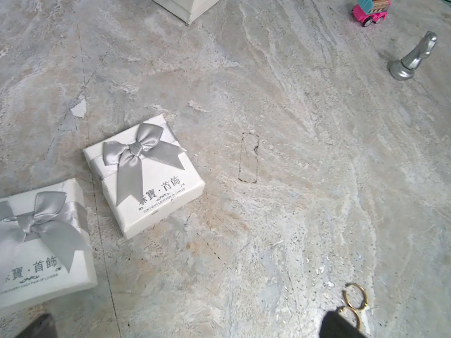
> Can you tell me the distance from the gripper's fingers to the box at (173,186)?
About 0.125 metres.
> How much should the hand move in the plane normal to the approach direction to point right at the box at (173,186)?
Left 0.012 metres; down 0.022 metres.
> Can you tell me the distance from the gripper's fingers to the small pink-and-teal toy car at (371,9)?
About 0.449 metres.
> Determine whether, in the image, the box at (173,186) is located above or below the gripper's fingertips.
Above.
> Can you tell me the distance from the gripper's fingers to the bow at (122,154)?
About 0.147 metres.
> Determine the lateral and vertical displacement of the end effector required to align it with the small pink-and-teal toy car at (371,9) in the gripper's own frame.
Right 0.251 metres; up 0.101 metres.
